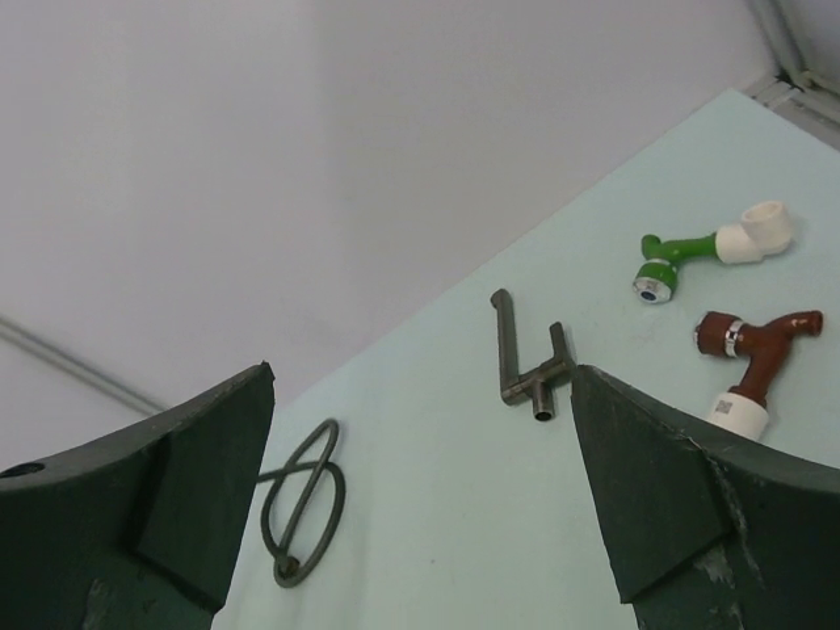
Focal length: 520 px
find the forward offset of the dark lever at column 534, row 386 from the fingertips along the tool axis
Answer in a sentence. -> The remaining forward travel before the fingers are even with the dark lever at column 534, row 386 is 210 mm.
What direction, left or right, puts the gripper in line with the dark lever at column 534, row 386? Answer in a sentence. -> The dark lever at column 534, row 386 lies to the gripper's right.
